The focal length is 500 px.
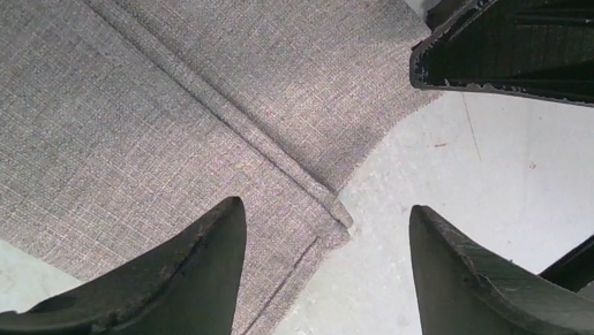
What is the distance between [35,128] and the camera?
170 mm

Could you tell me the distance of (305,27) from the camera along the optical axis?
0.644 feet

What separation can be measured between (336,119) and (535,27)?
0.300ft

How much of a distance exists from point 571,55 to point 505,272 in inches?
3.29

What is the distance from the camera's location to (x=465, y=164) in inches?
9.60

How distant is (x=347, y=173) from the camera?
22.0 centimetres

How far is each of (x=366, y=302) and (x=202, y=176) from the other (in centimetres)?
11.2

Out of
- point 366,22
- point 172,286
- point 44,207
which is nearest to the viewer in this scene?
point 172,286

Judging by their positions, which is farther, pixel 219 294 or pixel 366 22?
pixel 366 22

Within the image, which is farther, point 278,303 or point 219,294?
point 278,303

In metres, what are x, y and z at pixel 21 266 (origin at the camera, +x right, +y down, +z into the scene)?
(-0.104, 0.037, 0.194)

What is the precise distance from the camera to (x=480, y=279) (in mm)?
87

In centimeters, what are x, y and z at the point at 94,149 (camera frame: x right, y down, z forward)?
(-7.1, -0.7, 17.9)

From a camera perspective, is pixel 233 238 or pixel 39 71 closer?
pixel 233 238

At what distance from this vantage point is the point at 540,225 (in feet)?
0.901

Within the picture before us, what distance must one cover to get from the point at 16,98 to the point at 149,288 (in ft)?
0.372

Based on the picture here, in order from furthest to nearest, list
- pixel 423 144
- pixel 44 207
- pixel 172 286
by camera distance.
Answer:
pixel 423 144 > pixel 44 207 > pixel 172 286

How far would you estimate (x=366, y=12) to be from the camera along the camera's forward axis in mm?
203

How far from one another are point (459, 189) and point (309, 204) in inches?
3.44

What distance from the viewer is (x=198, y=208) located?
198 millimetres

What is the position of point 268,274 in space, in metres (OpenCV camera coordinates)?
(-0.012, 0.045, 0.212)

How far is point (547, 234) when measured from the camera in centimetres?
27.9

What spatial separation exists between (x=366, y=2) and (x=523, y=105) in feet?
0.337
